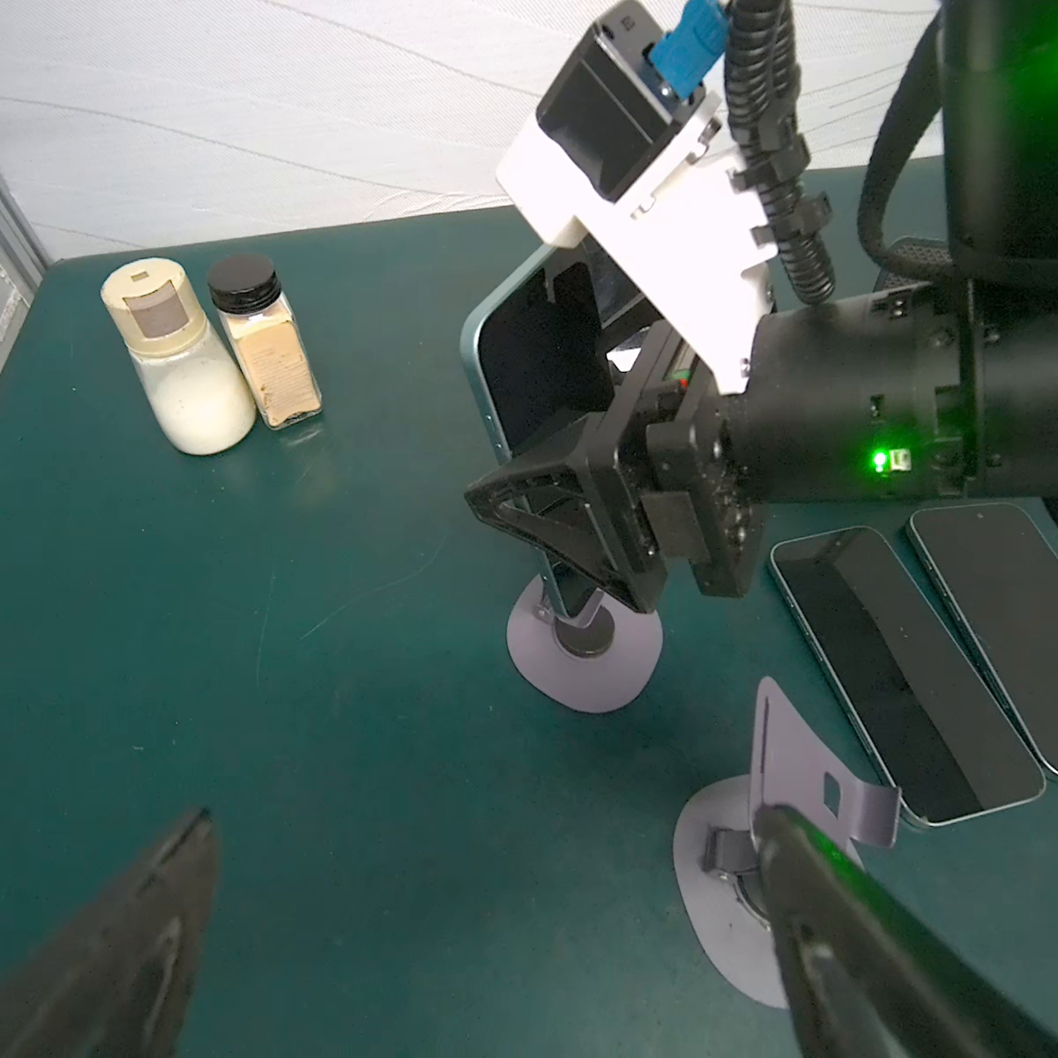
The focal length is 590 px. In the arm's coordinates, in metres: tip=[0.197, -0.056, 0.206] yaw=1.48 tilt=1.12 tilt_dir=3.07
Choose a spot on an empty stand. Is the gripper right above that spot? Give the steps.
Empty stand: at (796, 778)
Going straight down, the gripper lands at: (494, 941)
Error right in the picture: about 0.104 m
Error up in the picture: about 0.037 m
Picture right, in the arm's axes = (cos(yaw), sin(yaw)) = (cos(1.48), sin(1.48)) = (0.091, 0.996)
Picture up, in the arm's axes = (-sin(yaw), cos(yaw)) = (-0.996, 0.091)
Move = error right * picture right + error up * picture up = 0.104 * (0.091, 0.996) + 0.037 * (-0.996, 0.091) = (-0.027, 0.107) m
Goal = tip + move = (0.197, -0.056) + (-0.027, 0.107) = (0.170, 0.051) m
Distance to move = sqrt((-0.027)^2 + 0.107^2) = 0.110 m
Lined up (within 0.02 m)? 0.110 >= 0.02, so no
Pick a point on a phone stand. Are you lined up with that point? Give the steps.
Phone stand: at (592, 659)
Going straight down, the gripper lands at: (494, 941)
Error right in the picture: about 0.055 m
Error up in the picture: about 0.120 m
Picture right, in the arm's axes = (cos(yaw), sin(yaw)) = (cos(1.48), sin(1.48)) = (0.091, 0.996)
Picture up, in the arm's axes = (-sin(yaw), cos(yaw)) = (-0.996, 0.091)
Move = error right * picture right + error up * picture up = 0.055 * (0.091, 0.996) + 0.120 * (-0.996, 0.091) = (-0.115, 0.066) m
Goal = tip + move = (0.197, -0.056) + (-0.115, 0.066) = (0.082, 0.010) m
Distance to move = sqrt((-0.115)^2 + 0.066^2) = 0.133 m
Lined up (within 0.02 m)? 0.133 >= 0.02, so no
